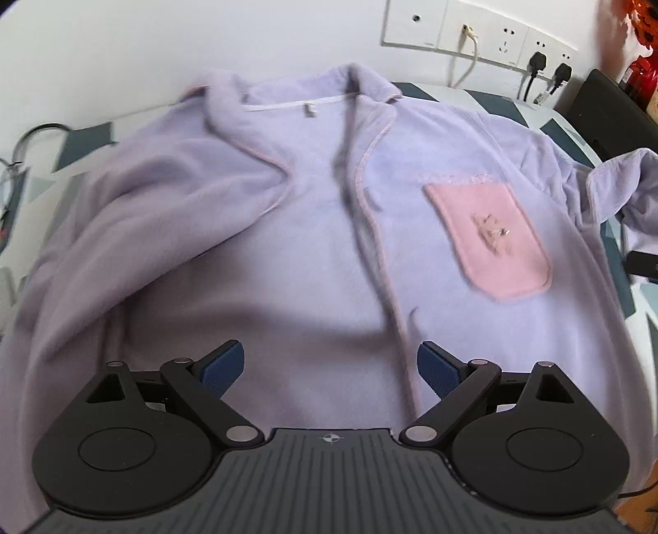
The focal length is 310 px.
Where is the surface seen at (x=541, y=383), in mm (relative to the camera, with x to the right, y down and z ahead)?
(66, 35, 74)

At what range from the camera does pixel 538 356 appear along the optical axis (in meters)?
0.179

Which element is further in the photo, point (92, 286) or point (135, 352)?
point (135, 352)

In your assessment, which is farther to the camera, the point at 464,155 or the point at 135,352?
the point at 464,155

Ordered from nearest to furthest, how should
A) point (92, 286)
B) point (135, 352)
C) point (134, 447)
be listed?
point (134, 447) < point (92, 286) < point (135, 352)

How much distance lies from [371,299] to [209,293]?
107 mm

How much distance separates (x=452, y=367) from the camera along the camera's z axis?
10.2 centimetres

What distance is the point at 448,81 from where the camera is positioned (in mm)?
393

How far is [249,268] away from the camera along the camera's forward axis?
8.00 inches

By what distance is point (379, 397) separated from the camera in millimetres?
166

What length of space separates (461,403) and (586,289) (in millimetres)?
243

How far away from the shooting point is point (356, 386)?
0.556 feet

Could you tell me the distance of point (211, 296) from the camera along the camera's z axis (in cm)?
19.0

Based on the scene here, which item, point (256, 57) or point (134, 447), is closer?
point (134, 447)

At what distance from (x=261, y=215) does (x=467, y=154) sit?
0.675 ft

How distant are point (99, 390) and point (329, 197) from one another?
0.675ft

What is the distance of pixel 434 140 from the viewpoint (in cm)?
27.0

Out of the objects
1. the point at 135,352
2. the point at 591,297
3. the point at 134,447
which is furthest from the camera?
the point at 591,297

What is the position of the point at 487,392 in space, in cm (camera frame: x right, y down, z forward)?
(4.5, 3.5, 7.5)

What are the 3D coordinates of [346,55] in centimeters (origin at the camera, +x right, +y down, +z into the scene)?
(2.2, -29.2, 34.1)

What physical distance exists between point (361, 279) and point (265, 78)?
322mm

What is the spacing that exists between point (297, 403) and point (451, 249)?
0.151m

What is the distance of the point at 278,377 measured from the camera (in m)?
0.170
